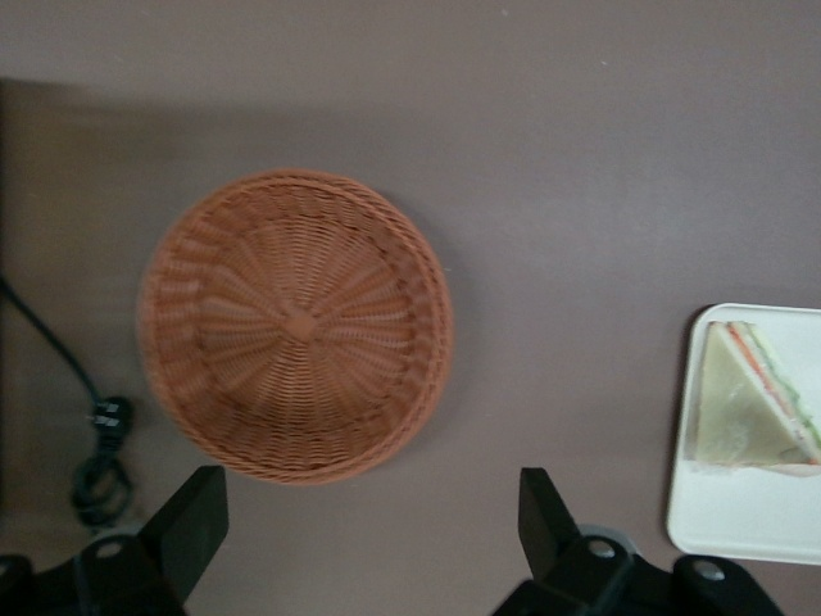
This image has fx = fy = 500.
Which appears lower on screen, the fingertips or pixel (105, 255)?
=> The fingertips.
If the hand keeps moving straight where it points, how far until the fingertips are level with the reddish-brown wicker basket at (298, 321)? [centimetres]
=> About 34.2 centimetres.
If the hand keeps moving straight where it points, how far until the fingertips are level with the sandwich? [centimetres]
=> About 27.7 centimetres.
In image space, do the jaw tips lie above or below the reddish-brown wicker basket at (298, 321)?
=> Below.
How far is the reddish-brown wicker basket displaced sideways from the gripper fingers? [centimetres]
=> Left: 10.3 centimetres.
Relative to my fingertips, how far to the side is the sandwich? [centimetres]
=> Right: 32.6 centimetres.
